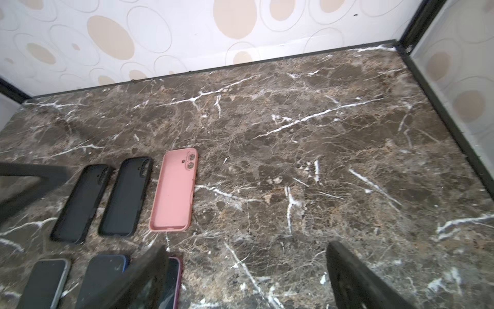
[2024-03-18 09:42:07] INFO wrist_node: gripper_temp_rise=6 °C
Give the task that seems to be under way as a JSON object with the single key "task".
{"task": "arranging phones or phone cases in rows"}
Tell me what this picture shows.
A gripper's dark fingers reach over a brown marbled surface where several phones or phone cases are laid out on the left.
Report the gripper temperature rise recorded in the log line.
The recorded gripper temperature rise is 6 °C.
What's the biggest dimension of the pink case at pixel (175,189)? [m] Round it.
0.15
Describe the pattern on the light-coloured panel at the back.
It has scattered beige ovals along with thin oval outlines on a white background.
